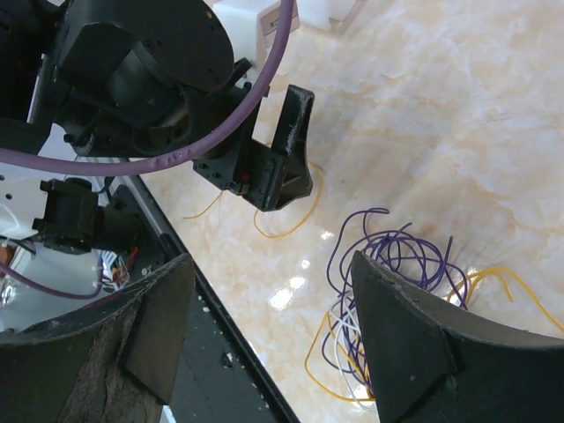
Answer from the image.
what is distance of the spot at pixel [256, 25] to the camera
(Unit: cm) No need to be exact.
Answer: 24 cm
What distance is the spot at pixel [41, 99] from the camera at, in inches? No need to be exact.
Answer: 7 in
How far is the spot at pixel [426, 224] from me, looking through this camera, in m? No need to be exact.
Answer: 0.29 m
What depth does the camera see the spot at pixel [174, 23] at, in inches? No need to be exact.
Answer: 6 in
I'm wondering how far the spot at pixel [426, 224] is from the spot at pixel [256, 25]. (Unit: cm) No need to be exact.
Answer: 21 cm
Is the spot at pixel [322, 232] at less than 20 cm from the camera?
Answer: no
